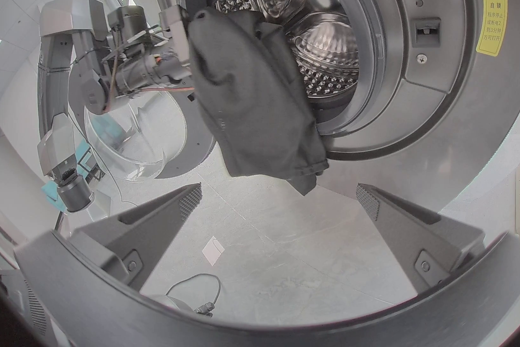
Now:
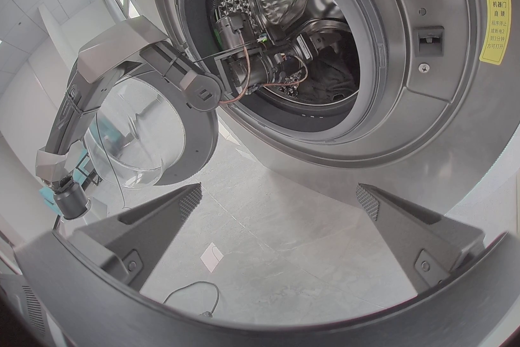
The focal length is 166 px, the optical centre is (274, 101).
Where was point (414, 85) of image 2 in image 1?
[412, 76]
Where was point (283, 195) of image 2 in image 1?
[283, 187]
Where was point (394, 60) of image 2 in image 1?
[392, 50]
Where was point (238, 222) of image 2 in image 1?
[239, 214]
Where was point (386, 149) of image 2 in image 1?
[384, 141]
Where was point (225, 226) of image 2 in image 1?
[226, 219]
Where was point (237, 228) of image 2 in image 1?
[238, 221]
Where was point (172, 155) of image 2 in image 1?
[173, 148]
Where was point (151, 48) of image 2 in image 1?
moved
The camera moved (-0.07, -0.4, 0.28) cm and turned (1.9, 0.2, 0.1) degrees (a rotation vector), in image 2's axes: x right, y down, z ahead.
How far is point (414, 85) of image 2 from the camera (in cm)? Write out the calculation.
In image 1: (412, 76)
Lens distortion: too large to triangulate
Estimated depth ≈ 11.2 cm
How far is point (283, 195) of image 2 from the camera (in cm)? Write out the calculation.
In image 1: (283, 187)
Lens distortion: too large to triangulate
Estimated depth ≈ 53.7 cm
